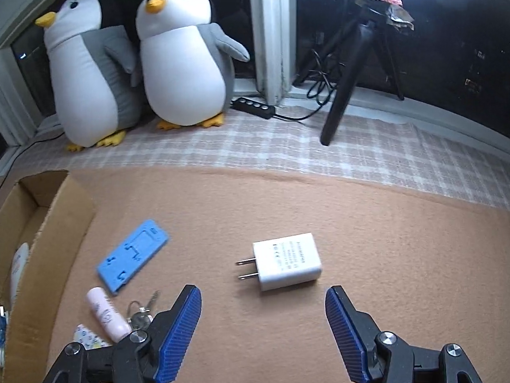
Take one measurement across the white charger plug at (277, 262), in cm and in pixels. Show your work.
True size ≈ 3.6 cm
Edges: (274, 239), (282, 286)
Size in the image = √((282 − 274)² + (286 − 239)²) = 48 px
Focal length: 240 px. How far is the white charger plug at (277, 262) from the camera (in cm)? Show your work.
Distance = focal length × true size ÷ size in the image = 240 × 3.6 ÷ 48 = 18.0 cm
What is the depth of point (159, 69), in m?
0.230
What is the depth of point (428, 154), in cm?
26.9
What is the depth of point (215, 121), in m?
0.305
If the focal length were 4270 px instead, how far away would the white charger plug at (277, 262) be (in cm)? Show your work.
Distance = focal length × true size ÷ size in the image = 4270 × 3.6 ÷ 48 = 320.2 cm
